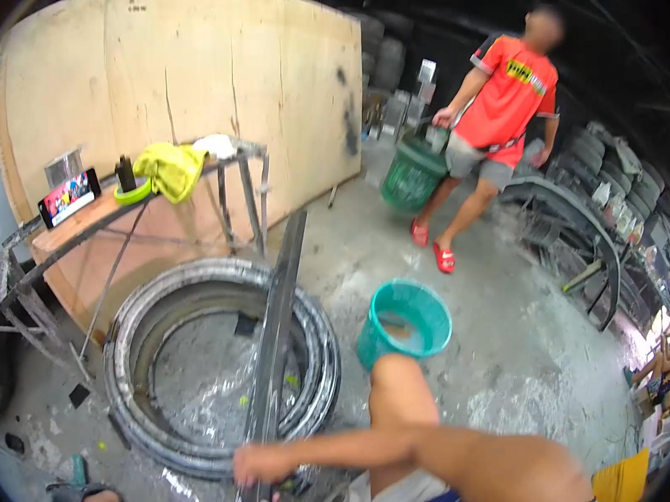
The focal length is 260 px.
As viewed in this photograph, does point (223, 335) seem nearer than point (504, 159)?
Yes

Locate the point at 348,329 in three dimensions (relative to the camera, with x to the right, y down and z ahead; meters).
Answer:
(0.053, 0.302, 0.956)

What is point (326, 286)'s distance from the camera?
1094 mm

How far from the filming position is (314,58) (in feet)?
3.432

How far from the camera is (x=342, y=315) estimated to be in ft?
3.302

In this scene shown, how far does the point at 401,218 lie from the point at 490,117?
0.922m

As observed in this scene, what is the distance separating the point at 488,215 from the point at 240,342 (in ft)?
7.055

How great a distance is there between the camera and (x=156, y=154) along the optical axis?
16.81 inches

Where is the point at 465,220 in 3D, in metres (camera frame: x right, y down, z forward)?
(0.663, -0.163, 1.187)

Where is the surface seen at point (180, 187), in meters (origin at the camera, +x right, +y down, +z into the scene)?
(-0.331, -0.142, 0.470)

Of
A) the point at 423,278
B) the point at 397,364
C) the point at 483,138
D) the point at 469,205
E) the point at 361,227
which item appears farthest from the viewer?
the point at 361,227

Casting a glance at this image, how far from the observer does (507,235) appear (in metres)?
1.865

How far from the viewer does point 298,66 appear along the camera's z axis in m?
0.994

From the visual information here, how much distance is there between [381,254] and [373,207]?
18.22 inches

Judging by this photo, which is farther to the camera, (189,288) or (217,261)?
(189,288)

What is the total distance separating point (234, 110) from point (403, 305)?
0.984 meters

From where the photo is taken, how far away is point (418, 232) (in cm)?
146.8

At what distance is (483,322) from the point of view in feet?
3.672

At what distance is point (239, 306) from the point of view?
0.881 metres

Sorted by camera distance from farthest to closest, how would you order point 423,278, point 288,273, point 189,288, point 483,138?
point 423,278, point 483,138, point 189,288, point 288,273

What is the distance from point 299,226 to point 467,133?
871 millimetres

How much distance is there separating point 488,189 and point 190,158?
3.898ft

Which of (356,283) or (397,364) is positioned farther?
(356,283)
